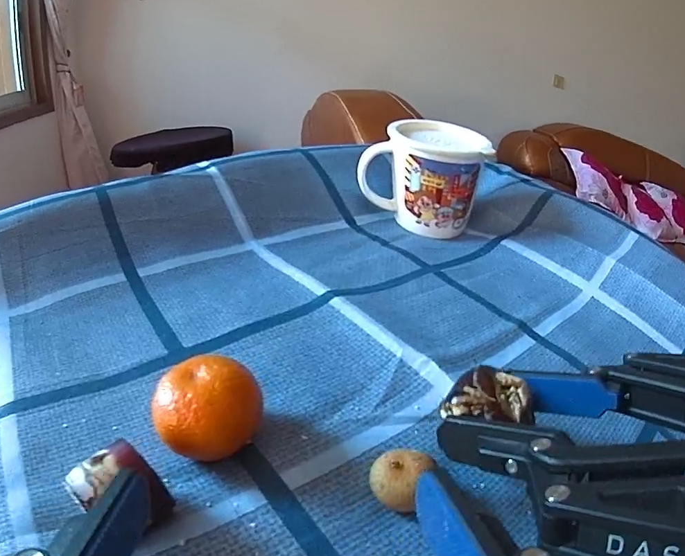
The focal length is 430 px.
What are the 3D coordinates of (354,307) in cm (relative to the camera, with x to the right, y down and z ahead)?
(0.8, 1.8, 26.8)

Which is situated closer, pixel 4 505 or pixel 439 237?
pixel 4 505

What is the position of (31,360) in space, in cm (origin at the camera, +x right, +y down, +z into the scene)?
(-18.3, 4.1, 19.9)

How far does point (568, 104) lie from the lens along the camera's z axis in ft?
7.987

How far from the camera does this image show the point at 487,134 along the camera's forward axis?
2.496m

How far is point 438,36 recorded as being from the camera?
2.169m

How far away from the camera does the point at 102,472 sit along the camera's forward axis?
11.6 centimetres

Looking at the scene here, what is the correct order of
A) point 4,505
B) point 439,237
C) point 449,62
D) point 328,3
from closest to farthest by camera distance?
point 4,505 < point 439,237 < point 328,3 < point 449,62

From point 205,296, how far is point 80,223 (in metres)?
0.134

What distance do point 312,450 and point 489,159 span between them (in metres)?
0.300

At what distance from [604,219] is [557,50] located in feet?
8.702

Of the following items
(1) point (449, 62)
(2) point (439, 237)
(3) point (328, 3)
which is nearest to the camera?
(2) point (439, 237)

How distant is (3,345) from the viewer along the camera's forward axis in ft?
0.672

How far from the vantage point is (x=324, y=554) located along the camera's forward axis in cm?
13.0

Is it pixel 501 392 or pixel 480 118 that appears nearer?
pixel 501 392

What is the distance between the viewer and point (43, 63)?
1.579 m

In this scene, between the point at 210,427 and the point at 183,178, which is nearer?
the point at 210,427

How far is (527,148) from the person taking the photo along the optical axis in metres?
2.266

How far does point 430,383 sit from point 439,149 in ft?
0.713

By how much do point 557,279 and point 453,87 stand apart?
2353mm

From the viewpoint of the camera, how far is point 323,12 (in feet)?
6.694

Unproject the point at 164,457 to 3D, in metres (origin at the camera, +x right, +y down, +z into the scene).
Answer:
(-0.077, 0.077, 0.161)

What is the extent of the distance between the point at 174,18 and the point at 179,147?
2.959ft
